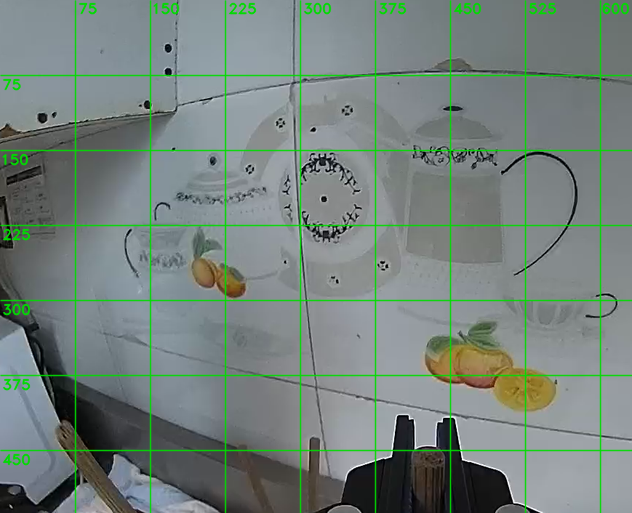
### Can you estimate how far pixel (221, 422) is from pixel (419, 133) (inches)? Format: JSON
{"answer_in": 14.4}

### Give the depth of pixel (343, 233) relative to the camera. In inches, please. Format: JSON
{"answer_in": 12.8}

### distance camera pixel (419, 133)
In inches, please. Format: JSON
{"answer_in": 10.9}

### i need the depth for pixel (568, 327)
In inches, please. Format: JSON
{"answer_in": 10.1}

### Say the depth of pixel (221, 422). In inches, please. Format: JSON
{"answer_in": 18.5}

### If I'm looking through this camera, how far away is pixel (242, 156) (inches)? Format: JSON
{"answer_in": 13.8}

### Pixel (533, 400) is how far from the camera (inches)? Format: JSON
{"answer_in": 11.1}

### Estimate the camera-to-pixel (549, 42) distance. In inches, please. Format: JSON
{"answer_in": 8.6}

